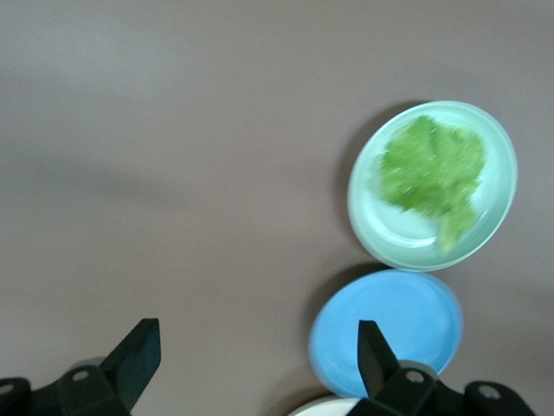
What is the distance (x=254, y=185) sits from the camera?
0.398m

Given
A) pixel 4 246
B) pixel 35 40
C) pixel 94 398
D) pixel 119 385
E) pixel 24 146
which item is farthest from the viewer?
pixel 4 246

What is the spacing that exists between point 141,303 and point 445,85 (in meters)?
0.454

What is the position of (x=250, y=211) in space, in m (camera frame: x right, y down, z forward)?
(-0.035, -0.001, 0.406)

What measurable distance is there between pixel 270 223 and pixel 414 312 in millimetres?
232

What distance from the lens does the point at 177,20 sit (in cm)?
34.7

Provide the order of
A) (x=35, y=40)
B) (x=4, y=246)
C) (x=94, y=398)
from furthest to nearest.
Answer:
(x=4, y=246) → (x=35, y=40) → (x=94, y=398)

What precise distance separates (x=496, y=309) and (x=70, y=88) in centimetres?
60.5

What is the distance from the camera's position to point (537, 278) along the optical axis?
46.0cm

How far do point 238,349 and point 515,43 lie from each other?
1.652ft

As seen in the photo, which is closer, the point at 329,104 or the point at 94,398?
the point at 94,398

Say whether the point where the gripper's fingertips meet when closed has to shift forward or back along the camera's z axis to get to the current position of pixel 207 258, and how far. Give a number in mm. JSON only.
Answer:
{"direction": "forward", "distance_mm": 253}

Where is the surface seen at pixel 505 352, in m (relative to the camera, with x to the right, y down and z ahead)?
(0.332, 0.206, 0.488)

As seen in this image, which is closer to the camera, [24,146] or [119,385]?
[119,385]

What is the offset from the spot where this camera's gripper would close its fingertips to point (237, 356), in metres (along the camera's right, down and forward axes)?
(-0.047, 0.136, 0.293)

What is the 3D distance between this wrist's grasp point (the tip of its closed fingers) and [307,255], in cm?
26.7

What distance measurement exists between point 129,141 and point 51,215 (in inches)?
5.05

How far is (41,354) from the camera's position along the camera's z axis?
434mm

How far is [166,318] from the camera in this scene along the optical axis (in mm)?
435

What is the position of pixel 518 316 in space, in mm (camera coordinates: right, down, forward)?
(341, 150, 474)

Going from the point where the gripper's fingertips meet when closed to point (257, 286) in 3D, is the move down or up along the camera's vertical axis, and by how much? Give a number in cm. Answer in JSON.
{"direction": "down", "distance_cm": 3.4}

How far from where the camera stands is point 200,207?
400mm

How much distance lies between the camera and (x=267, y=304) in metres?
0.440

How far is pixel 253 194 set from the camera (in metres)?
0.401

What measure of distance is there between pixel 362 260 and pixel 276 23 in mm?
296

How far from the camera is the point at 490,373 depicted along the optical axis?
1.629 ft

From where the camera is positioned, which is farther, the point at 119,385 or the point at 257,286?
the point at 257,286
